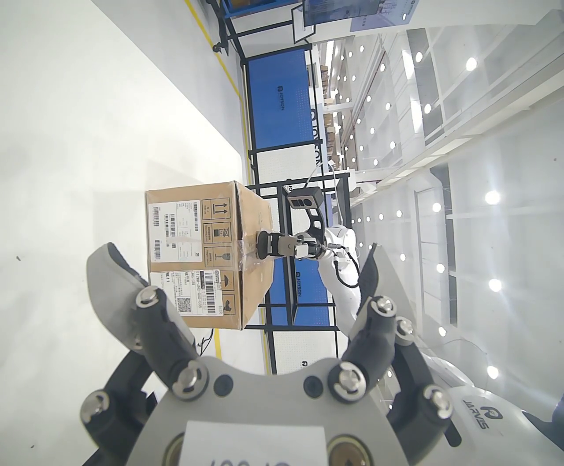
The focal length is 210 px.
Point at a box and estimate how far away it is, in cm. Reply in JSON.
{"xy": [202, 230], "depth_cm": 33.9}
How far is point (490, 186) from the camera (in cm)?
317.1
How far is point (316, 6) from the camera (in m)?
2.06
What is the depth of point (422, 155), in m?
3.97
